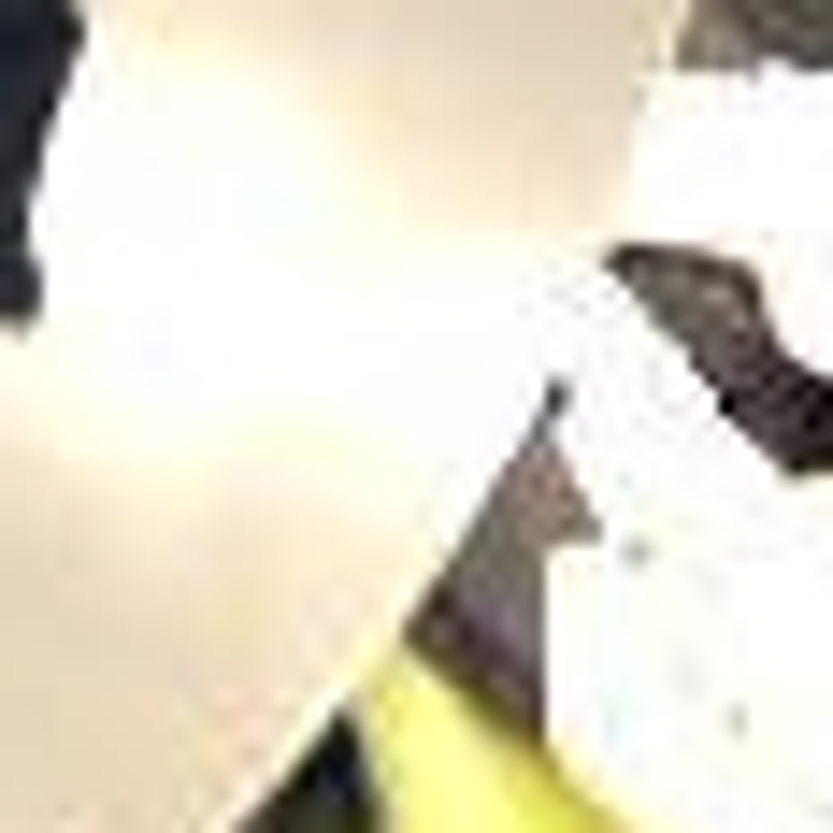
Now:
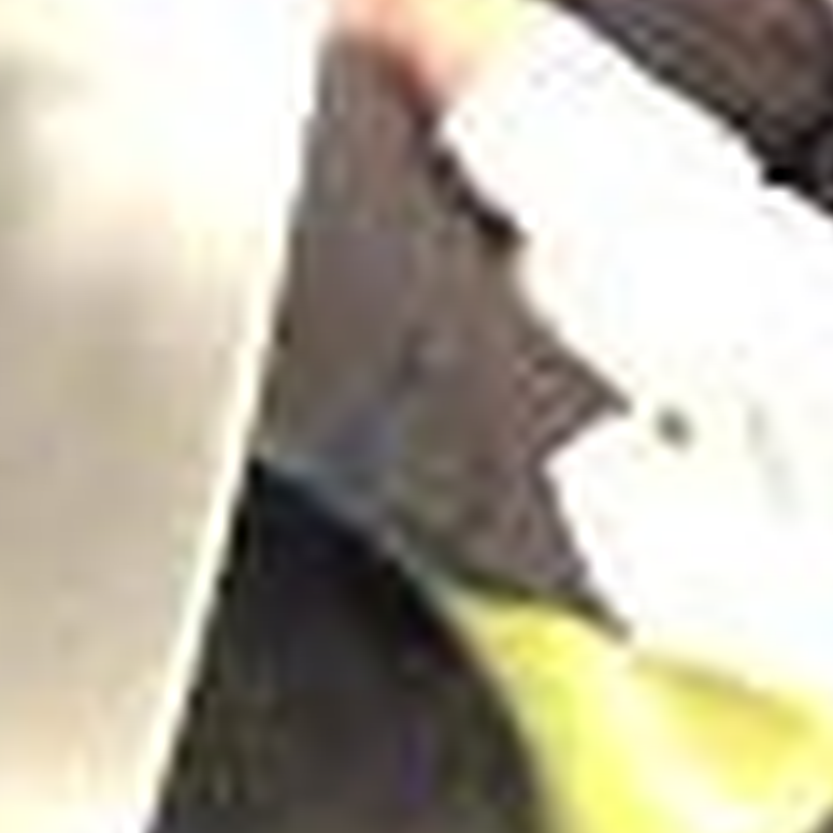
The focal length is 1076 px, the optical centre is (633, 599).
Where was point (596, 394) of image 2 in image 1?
[584, 522]
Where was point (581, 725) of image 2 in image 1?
out of view
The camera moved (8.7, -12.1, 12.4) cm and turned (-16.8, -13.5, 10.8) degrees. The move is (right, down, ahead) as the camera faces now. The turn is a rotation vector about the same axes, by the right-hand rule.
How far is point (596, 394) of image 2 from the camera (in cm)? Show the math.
Match in image 1: (584, 522)
Lens distortion: small
With the camera's turn undone = (584, 522) rotated by (16.8, 13.5, -10.8) degrees = (799, 171)
Disparity in y = 171 − 394 = -223 px
Pixels from centre = 171 − 599 = -428 px
Depth = (focal length × move down − pixels from centre × move ahead) / disparity = (1076 × (-12.1) − (-428) × 12.4) / (-223) = (-13019.6 − (-5307.2)) / (-223) = -7712.4 / (-223) = 34.6 cm
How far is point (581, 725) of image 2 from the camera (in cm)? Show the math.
Match in image 1: out of view, so can't triangulate
Depth ≈ 61.9 cm
